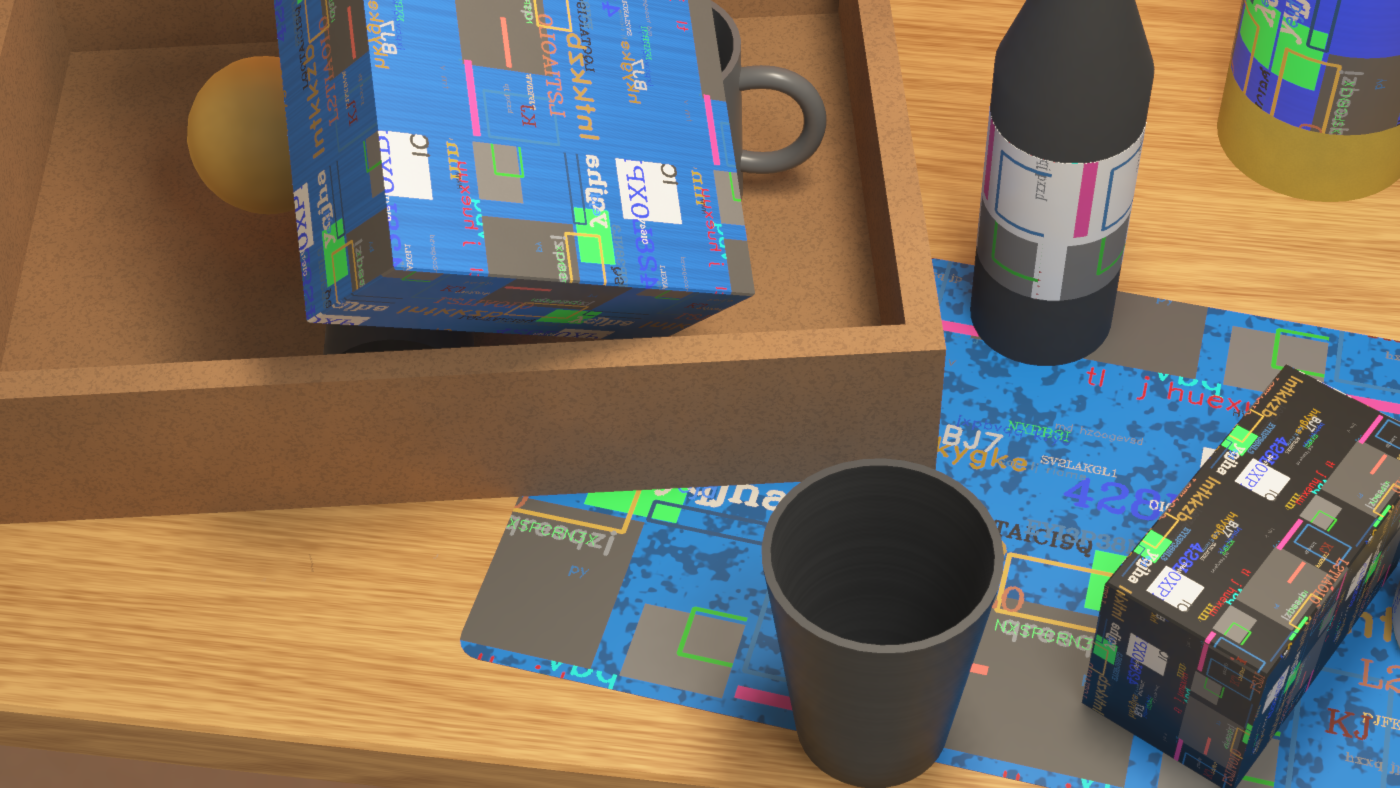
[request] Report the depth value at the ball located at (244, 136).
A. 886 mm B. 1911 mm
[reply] A
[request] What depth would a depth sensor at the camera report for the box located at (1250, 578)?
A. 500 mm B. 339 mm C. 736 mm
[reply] C
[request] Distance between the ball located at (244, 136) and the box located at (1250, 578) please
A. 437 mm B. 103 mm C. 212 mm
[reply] A
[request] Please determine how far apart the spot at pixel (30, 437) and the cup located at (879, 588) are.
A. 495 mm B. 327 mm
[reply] B
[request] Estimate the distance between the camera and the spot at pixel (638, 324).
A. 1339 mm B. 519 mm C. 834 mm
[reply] C
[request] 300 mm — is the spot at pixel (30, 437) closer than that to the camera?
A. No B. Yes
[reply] A
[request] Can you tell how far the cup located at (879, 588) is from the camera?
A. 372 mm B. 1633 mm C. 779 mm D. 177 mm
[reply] C
